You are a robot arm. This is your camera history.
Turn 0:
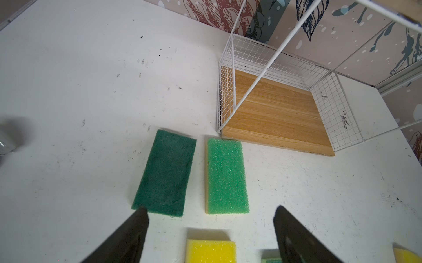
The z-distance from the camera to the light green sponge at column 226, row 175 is 250 mm.
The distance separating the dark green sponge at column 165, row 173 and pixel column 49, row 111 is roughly 207 mm.
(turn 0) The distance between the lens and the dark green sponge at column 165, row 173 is 223 mm.
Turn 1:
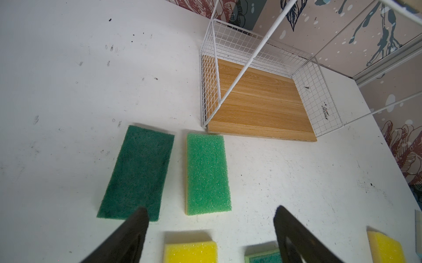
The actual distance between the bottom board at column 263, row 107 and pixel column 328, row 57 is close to 490 mm.
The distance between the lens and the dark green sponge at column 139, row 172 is 199 mm.
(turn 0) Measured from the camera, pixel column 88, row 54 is 297 mm away.
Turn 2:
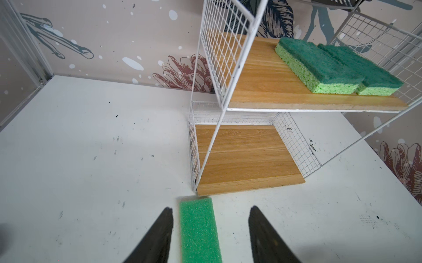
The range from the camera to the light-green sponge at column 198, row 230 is 273 mm.
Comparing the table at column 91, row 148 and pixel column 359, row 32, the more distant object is pixel column 359, row 32.
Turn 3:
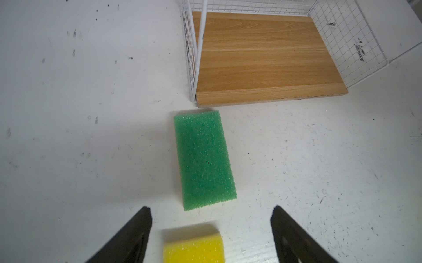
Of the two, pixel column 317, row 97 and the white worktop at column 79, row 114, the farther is pixel column 317, row 97.
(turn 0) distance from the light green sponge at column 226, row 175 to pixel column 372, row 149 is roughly 488 mm
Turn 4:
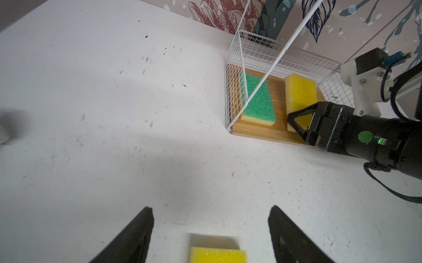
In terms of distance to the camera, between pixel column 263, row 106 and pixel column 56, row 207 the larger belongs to pixel column 263, row 106.
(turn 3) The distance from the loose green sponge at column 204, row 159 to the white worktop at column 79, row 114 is 185 mm.
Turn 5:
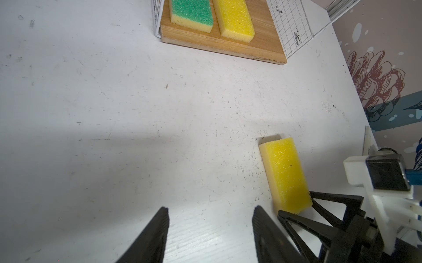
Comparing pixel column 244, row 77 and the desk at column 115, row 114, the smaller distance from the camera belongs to the desk at column 115, row 114.
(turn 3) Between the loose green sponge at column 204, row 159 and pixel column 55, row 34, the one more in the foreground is the loose green sponge at column 204, row 159.
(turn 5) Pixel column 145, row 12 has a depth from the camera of 239 mm.
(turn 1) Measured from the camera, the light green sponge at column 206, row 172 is 234 mm away.
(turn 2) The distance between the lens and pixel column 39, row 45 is 431 mm.
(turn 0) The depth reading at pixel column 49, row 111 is 233 mm.
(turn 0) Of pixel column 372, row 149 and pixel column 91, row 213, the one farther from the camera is pixel column 372, row 149.
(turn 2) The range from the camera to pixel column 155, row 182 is 329 mm.
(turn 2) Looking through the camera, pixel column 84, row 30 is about 419 mm away.
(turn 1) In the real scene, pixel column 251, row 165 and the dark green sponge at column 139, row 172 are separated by 198 mm, point to point.
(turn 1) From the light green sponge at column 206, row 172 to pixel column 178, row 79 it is 189 mm.
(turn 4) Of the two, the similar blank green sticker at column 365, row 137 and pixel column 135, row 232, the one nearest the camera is pixel column 135, row 232.
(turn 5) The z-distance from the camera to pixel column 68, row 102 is 166 mm.
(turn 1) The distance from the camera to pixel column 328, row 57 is 602 mm.
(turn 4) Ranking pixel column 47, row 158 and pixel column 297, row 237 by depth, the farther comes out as pixel column 47, row 158.
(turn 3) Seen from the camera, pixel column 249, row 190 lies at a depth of 213 mm.
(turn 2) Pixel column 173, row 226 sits 286 mm from the camera.
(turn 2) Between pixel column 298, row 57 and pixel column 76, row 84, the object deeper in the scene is pixel column 76, row 84.
